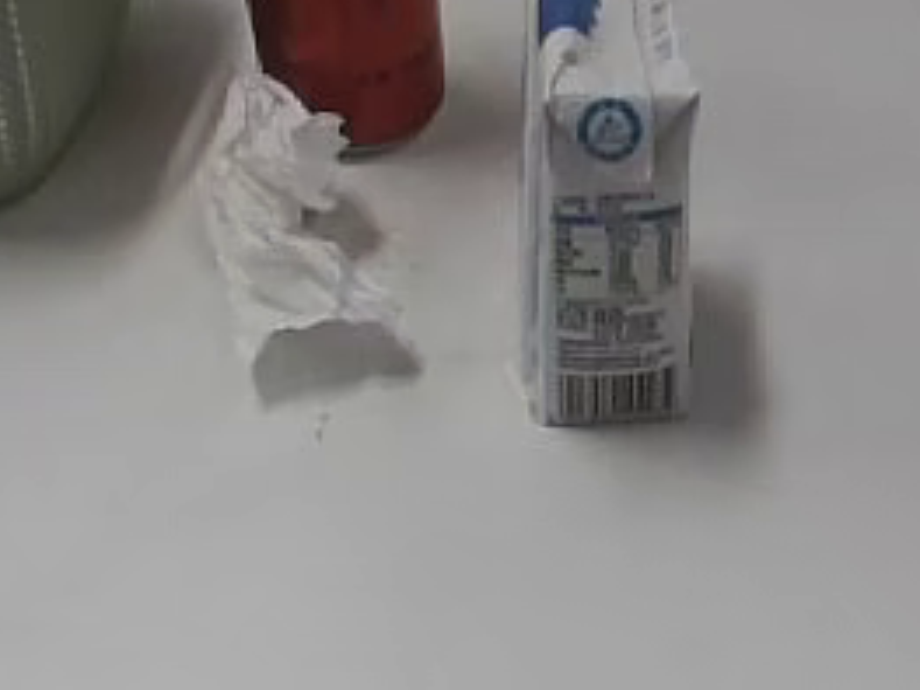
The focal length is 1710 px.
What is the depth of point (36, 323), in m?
0.484
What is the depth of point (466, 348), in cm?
47.7
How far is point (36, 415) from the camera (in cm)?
46.2
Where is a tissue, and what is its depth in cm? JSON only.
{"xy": [274, 166], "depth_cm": 47.6}
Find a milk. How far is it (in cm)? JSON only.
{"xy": [606, 71], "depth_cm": 38.6}
